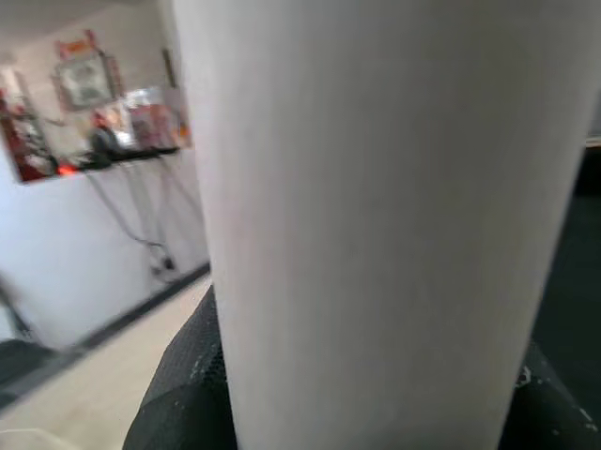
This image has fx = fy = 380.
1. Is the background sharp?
No, the background is blurry.
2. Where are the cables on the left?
hanging below the shelf, against the wall
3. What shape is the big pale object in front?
roughly cylindrical, narrowing toward the bottom
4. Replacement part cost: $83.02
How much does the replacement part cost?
The replacement part costs $83.02.
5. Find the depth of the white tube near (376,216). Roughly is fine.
5cm.
